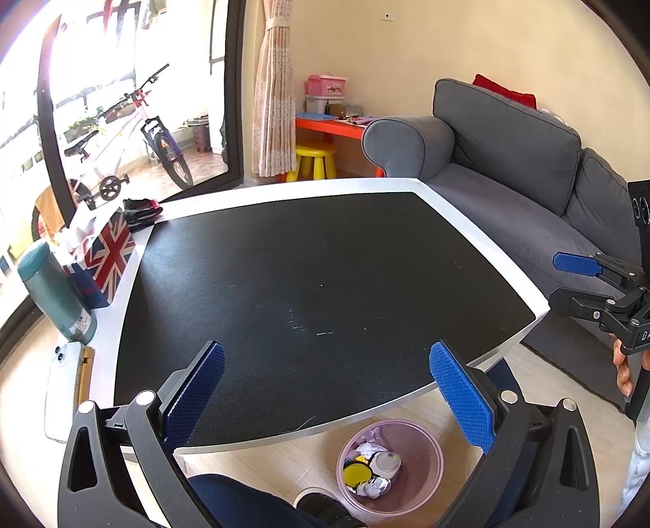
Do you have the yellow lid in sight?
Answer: yes
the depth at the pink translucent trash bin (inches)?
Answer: 16.4 inches
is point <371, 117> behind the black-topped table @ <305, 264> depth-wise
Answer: yes
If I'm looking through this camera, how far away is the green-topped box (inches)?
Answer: The camera can't see the green-topped box from here.
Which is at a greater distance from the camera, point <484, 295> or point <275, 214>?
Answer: point <275, 214>
